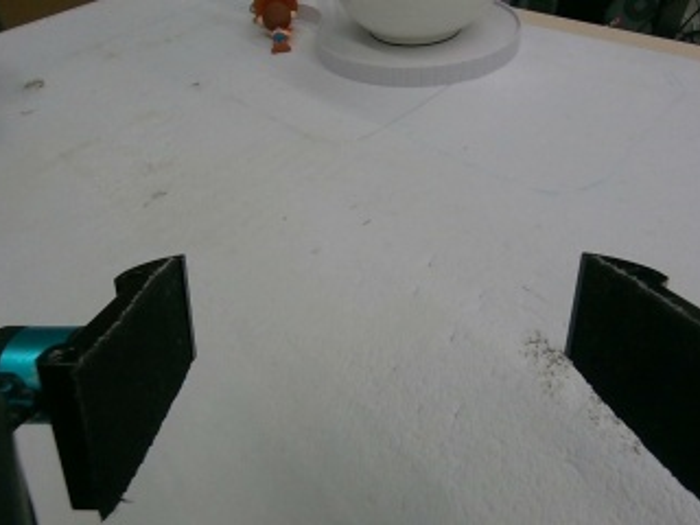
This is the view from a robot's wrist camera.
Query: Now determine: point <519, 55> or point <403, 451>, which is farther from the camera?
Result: point <519, 55>
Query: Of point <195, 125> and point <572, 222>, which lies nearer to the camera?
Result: point <572, 222>
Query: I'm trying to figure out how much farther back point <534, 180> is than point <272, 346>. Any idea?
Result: ~2.5 in
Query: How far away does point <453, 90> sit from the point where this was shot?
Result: ~13.3 in
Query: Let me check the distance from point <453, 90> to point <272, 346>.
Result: ~9.2 in
